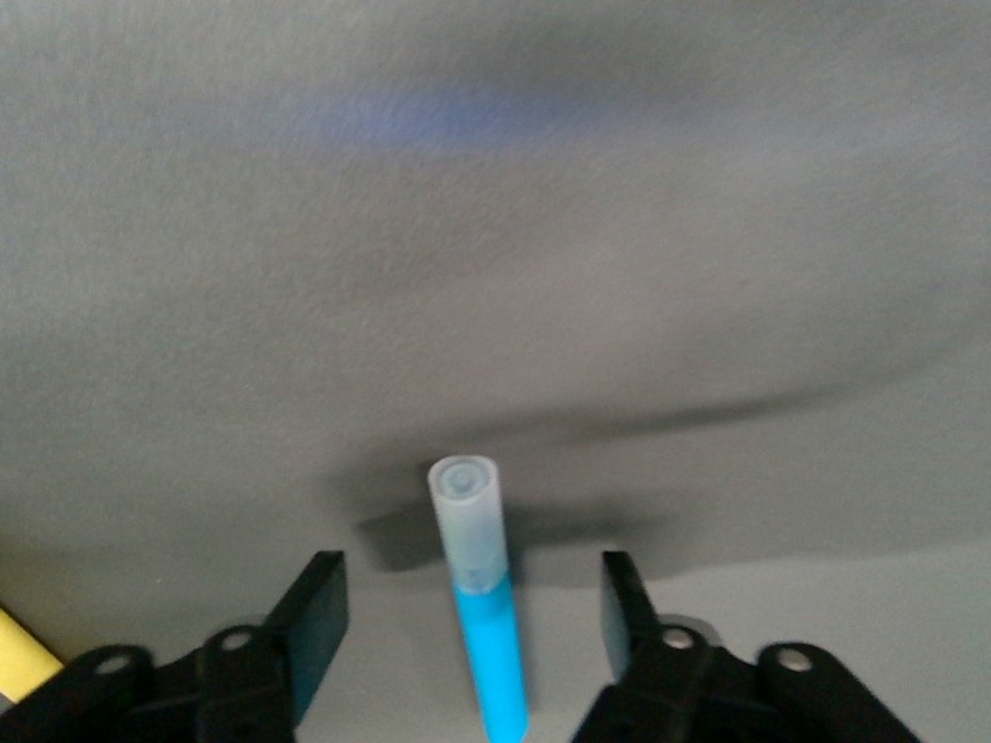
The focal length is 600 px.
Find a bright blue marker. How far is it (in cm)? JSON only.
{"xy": [482, 635], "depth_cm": 15.5}
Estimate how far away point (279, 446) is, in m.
0.131
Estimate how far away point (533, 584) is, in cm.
15.8
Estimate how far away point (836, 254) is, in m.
0.099
